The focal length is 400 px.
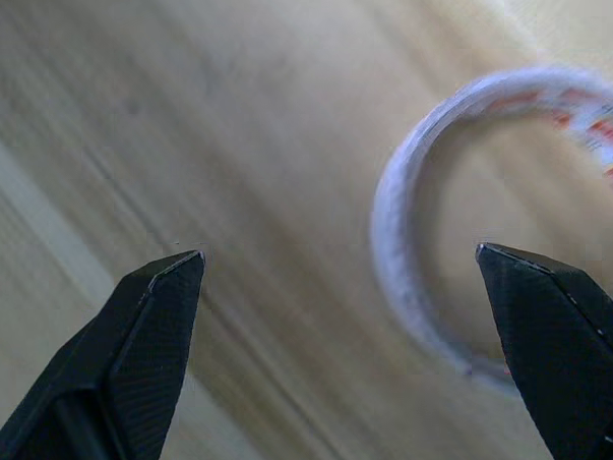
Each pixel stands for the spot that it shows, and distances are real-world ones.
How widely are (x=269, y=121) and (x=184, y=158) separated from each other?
27 millimetres

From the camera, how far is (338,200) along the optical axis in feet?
0.384

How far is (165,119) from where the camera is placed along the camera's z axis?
0.115 m

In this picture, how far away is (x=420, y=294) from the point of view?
0.114 m

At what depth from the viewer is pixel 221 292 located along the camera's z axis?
11.2 centimetres

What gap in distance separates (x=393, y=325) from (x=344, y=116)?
0.206ft

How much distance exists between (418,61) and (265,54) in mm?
48

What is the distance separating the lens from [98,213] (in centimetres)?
11.1

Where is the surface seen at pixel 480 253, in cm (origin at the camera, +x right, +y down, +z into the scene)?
(4.3, 0.6, 9.9)

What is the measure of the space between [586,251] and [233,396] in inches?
4.56

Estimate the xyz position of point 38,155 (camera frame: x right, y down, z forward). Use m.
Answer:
(-0.075, -0.021, 0.111)

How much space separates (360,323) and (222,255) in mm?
44

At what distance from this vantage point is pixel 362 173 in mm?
118

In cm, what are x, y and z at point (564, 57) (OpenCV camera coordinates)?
(8.5, -5.6, 13.0)

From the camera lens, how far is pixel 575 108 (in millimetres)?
122

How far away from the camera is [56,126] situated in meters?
0.111

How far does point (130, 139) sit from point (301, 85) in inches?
2.05

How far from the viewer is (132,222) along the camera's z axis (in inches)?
4.40
